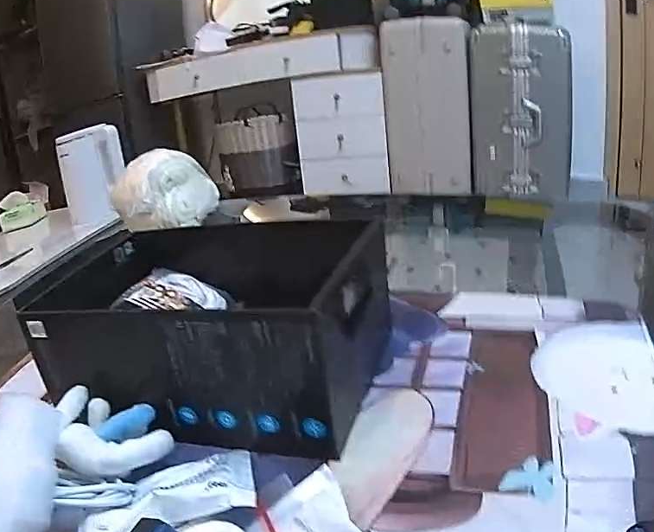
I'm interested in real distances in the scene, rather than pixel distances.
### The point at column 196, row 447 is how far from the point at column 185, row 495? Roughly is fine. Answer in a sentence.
Going straight from the point at column 185, row 495 to the point at column 196, row 447 covers 6cm.

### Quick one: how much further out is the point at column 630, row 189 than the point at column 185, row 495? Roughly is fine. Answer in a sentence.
The additional distance from the camera to the point at column 630, row 189, beyond the point at column 185, row 495, is 190cm.

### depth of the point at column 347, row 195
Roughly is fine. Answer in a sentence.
The photo places the point at column 347, row 195 at a depth of 205cm.

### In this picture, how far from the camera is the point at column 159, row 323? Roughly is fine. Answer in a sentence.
From where the picture was taken, the point at column 159, row 323 is about 23cm away.

